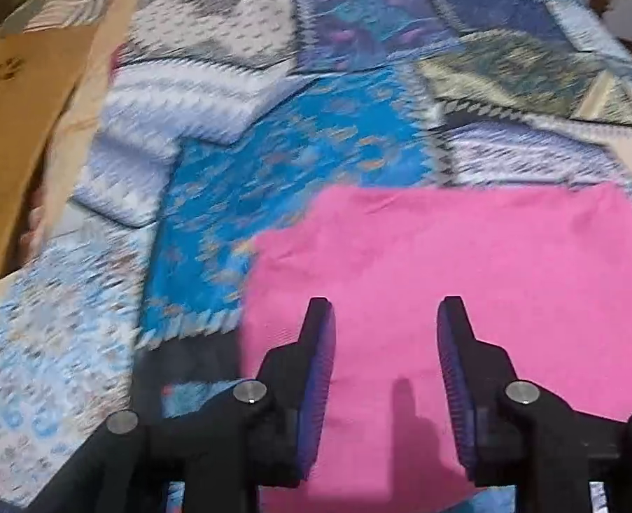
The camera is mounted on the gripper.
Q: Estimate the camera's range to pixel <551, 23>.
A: 0.51 m
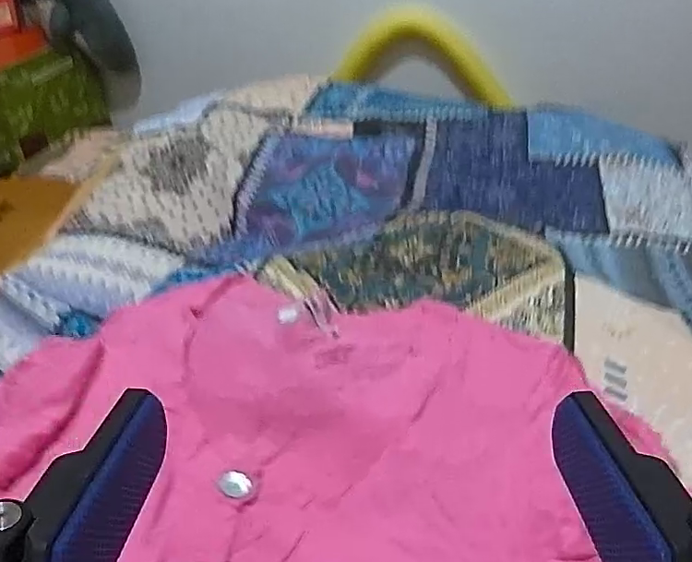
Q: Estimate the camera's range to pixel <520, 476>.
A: 0.27 m
